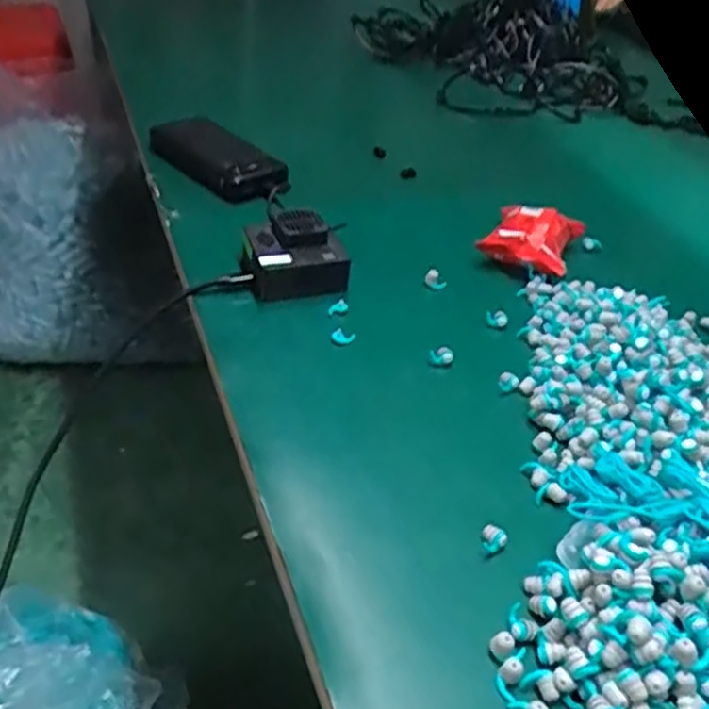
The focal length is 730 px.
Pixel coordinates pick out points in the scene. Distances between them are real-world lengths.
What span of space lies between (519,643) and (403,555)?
8.2 centimetres

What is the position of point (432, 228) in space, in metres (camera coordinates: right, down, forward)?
(0.079, -0.127, 0.733)

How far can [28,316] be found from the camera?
4.853 ft

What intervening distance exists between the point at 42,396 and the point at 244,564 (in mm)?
627

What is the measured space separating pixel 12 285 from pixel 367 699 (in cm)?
132.2

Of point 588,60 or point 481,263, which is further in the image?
point 588,60

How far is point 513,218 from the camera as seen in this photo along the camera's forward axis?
0.688m

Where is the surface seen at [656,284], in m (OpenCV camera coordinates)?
(0.316, -0.074, 0.760)

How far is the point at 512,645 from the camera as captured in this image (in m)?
0.373

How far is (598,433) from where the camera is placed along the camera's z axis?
48.2cm

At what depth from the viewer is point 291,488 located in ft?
1.495

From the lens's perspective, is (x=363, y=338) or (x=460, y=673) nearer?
(x=460, y=673)

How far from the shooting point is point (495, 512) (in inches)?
18.15

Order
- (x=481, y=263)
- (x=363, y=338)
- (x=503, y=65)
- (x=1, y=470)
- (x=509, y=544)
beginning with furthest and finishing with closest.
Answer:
(x=1, y=470), (x=503, y=65), (x=481, y=263), (x=363, y=338), (x=509, y=544)

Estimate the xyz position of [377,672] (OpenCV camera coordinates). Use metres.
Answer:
(0.012, 0.160, 0.365)

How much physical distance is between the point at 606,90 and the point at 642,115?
0.072 m

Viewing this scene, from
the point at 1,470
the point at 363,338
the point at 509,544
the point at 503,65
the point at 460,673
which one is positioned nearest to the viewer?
the point at 460,673

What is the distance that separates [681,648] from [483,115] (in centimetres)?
80.3

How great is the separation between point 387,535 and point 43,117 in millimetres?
1300

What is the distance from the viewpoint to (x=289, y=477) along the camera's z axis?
46.3cm

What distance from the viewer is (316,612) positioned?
15.12 inches

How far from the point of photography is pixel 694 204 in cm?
93.6

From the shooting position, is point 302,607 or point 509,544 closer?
point 302,607
